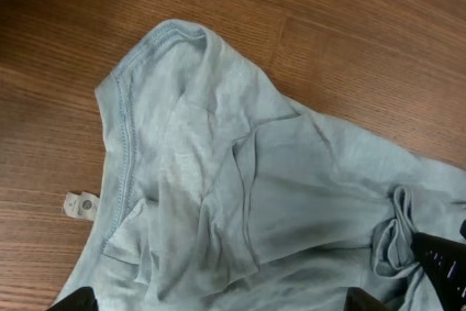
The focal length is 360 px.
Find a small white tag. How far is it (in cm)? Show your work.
Pixel: (80, 207)
Opposite edges: (64, 203), (97, 207)
Apparent span = sqrt((97 - 64)^2 + (207 - 203)^2) = 33 px
Actual span: about 2.1 cm
Distance from the camera = focal length * actual span / apparent span = 360 * 2.1 / 33 = 22.9 cm
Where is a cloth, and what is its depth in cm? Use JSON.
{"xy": [265, 206], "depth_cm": 27.3}
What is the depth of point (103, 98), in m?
0.226
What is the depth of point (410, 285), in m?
0.312
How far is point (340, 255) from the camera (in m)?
0.296
